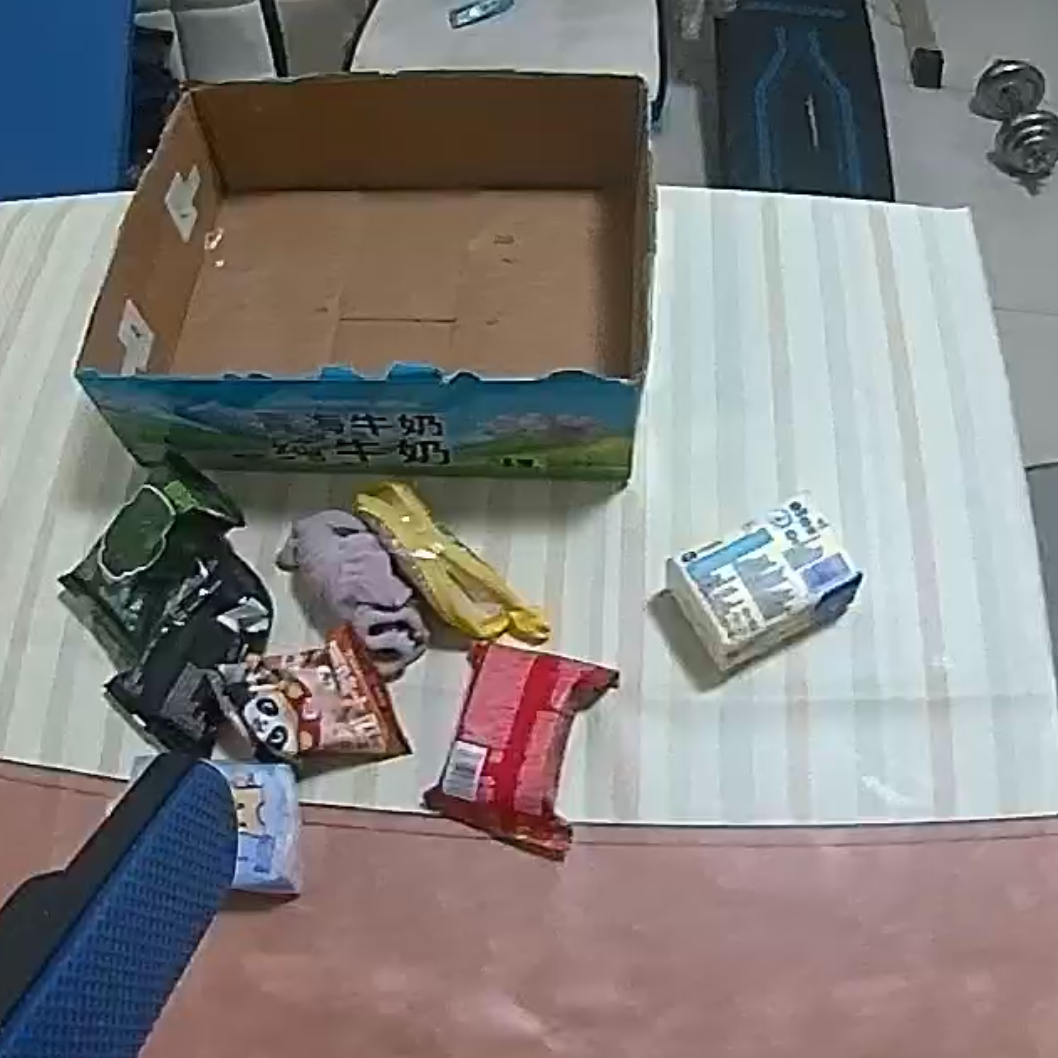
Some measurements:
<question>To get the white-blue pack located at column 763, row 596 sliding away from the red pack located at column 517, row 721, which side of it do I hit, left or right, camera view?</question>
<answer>left</answer>
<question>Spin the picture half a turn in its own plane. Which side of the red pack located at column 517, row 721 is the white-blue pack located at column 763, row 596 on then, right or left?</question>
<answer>left</answer>
